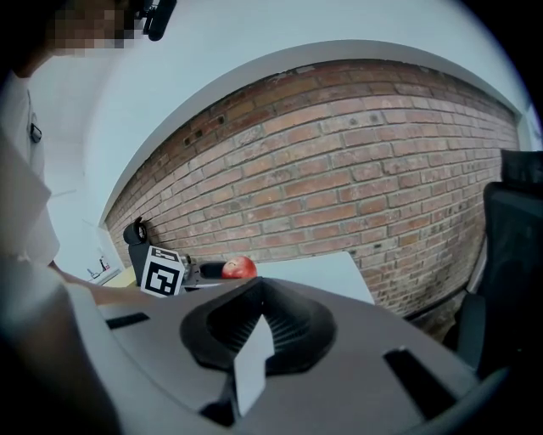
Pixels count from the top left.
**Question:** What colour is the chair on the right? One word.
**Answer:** Black

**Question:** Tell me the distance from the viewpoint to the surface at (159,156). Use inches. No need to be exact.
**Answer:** about 21 in

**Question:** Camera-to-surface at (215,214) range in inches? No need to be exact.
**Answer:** about 21 in

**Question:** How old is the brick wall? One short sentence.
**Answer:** I can't tell the wall's age from the photo.

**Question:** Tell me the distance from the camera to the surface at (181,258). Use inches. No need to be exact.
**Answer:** about 9 in

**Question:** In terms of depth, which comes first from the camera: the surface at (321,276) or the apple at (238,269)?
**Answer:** the apple at (238,269)

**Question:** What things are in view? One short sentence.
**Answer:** A brick wall, a table, a round red object, a black-and-white marker, a dark chair, a person and part of a gripper are in view.

